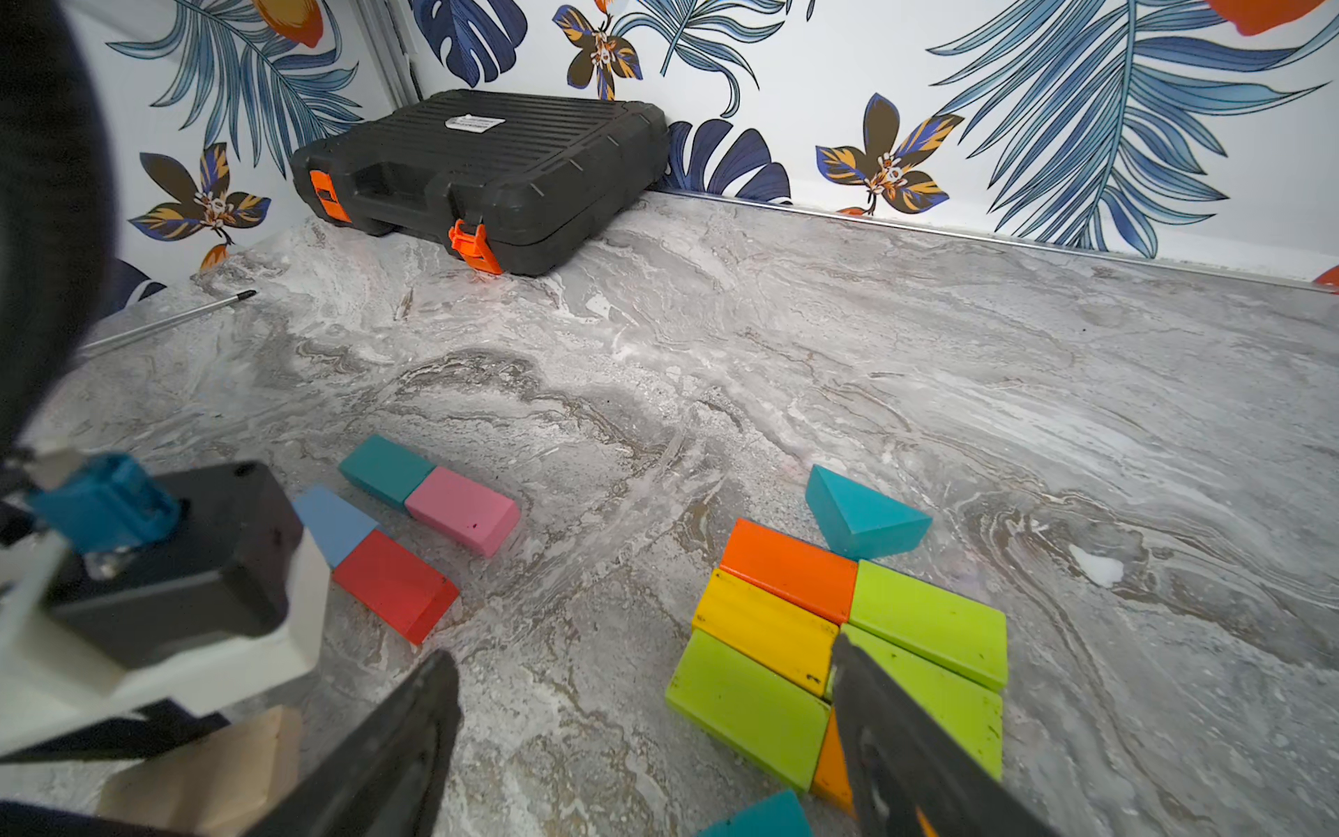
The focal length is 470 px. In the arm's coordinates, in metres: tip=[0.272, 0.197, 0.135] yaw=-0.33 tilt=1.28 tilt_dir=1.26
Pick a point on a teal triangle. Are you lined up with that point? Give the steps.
Teal triangle: pixel (872, 510)
Where the gripper would land if it went straight down: (673, 805)
Error right in the picture ≈ 0.102 m
Error up in the picture ≈ 0.101 m
Picture right, in the arm's axes = (cos(yaw), sin(yaw)) = (cos(-0.33), sin(-0.33)) = (0.946, -0.324)
Picture up, in the arm's axes = (-sin(yaw), cos(yaw)) = (0.324, 0.946)
Move = error right × picture right + error up × picture up = 0.102 × (0.946, -0.324) + 0.101 × (0.324, 0.946) = (0.129, 0.062) m
Goal = tip + move = (0.272, 0.197) + (0.129, 0.062) = (0.401, 0.259) m
Distance to move = √(0.129² + 0.062²) = 0.143 m
Lined up (within 0.02 m)? 0.143 ≥ 0.02, so no
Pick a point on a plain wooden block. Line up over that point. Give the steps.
Plain wooden block: pixel (211, 786)
Where the gripper would land if it went straight down: (673, 805)
Error right in the picture ≈ -0.154 m
Error up in the picture ≈ -0.002 m
Picture right, in the arm's axes = (cos(yaw), sin(yaw)) = (cos(-0.33), sin(-0.33)) = (0.946, -0.324)
Picture up, in the arm's axes = (-sin(yaw), cos(yaw)) = (0.324, 0.946)
Move = error right × picture right + error up × picture up = -0.154 × (0.946, -0.324) + (-0.002) × (0.324, 0.946) = (-0.146, 0.048) m
Goal = tip + move = (0.272, 0.197) + (-0.146, 0.048) = (0.126, 0.245) m
Distance to move = √((-0.146)² + 0.048²) = 0.154 m
Lined up before moving (within 0.02 m)? 0.154 ≥ 0.02, so no
